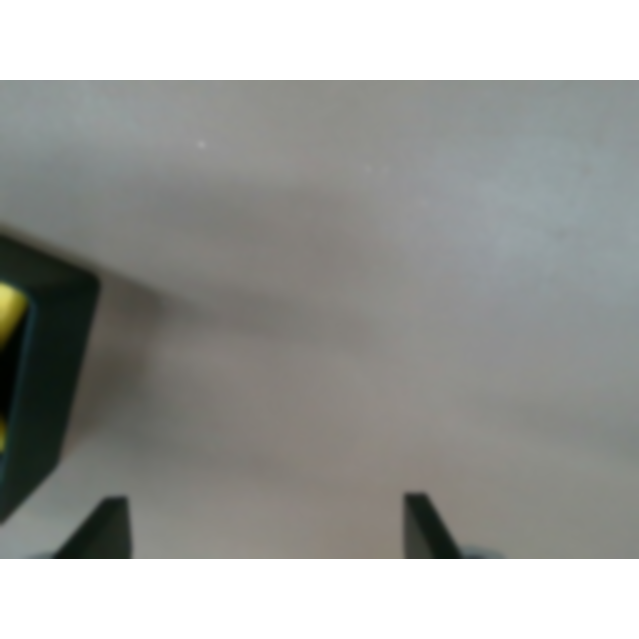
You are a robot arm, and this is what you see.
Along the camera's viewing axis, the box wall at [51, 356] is 14.1 in out.
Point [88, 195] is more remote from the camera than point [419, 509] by 10.2 in.
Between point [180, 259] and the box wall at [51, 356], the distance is 5.1 in.
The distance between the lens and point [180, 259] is 15.6 in.
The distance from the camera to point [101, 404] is 17.4 in.
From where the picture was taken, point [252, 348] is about 16.1 in away.
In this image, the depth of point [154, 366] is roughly 16.8 in.
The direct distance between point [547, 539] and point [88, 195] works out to 20.1 in.
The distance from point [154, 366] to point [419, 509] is 13.6 in.
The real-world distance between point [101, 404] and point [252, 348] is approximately 6.6 in.
